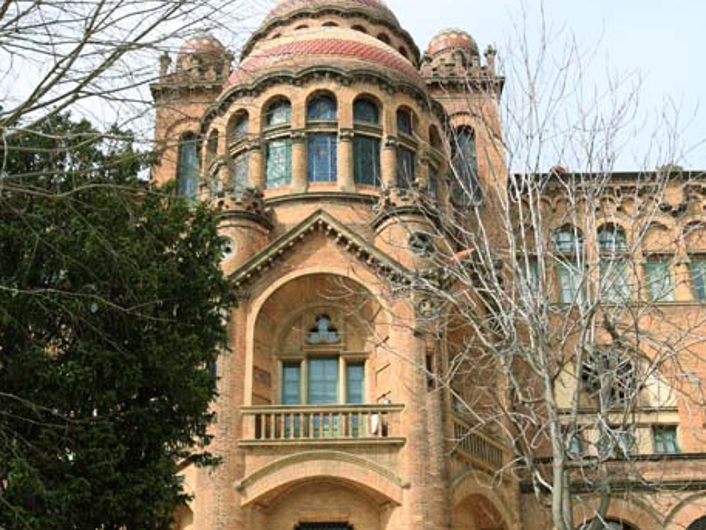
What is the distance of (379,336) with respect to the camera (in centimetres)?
2462

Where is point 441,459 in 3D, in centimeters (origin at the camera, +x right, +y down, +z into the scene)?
(205, 454, 2159)

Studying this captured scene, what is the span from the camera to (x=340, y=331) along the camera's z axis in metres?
25.3

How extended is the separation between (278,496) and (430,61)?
2208 centimetres

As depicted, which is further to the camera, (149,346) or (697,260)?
(697,260)

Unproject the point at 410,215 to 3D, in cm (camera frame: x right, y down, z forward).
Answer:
(156, -134, 2546)

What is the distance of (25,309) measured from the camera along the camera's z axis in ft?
39.7

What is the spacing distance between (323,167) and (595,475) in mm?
11675

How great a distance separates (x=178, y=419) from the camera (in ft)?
42.1

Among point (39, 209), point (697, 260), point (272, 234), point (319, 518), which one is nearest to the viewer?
point (39, 209)

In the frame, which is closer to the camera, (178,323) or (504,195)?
(178,323)

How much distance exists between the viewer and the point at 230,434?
21.9 meters

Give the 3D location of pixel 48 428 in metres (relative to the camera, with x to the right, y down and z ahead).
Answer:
(-3.74, 2.02, 11.36)

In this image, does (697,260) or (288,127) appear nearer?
(288,127)

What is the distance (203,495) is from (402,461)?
4690 mm

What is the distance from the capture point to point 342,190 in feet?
88.0

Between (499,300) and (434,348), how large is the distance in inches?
229

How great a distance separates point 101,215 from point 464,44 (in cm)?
2900

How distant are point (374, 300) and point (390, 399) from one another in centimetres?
278

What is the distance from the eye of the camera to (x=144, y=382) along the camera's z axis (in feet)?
41.0

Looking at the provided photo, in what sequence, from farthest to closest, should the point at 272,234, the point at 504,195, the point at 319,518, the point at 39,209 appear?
the point at 272,234
the point at 319,518
the point at 504,195
the point at 39,209

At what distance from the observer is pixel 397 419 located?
72.7ft

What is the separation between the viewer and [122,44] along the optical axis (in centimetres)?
740
